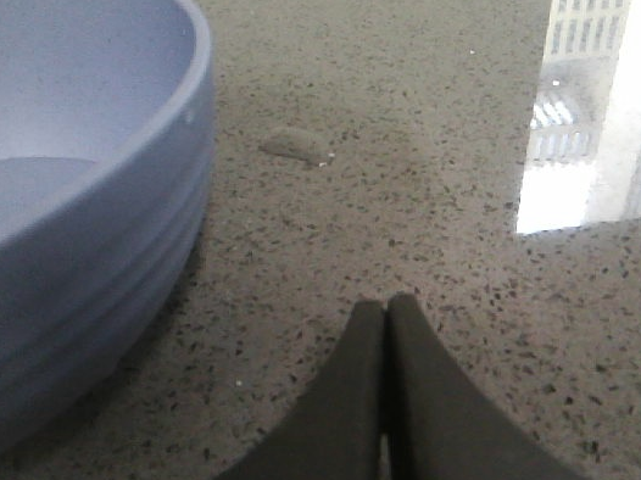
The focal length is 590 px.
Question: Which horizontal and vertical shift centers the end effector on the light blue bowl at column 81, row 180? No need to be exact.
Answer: 5 cm to the left, 3 cm up

